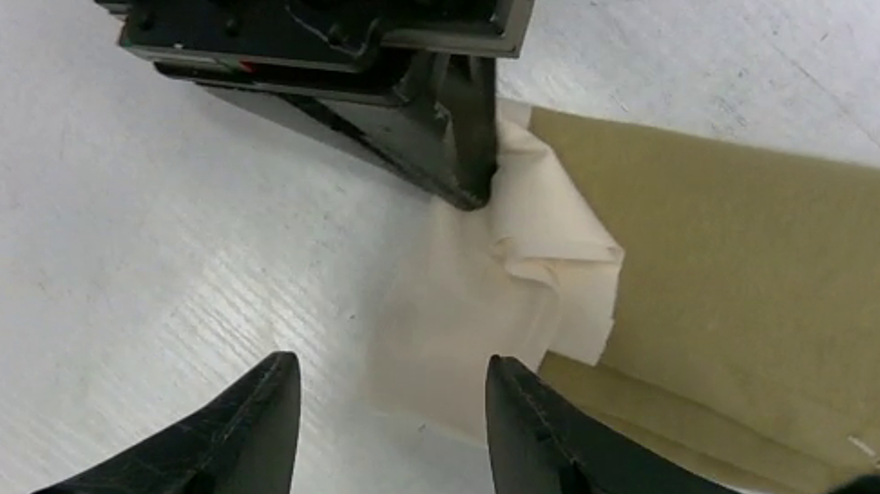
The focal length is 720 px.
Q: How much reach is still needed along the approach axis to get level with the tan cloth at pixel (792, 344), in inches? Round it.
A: 1 inch
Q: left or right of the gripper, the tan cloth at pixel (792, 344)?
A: Right
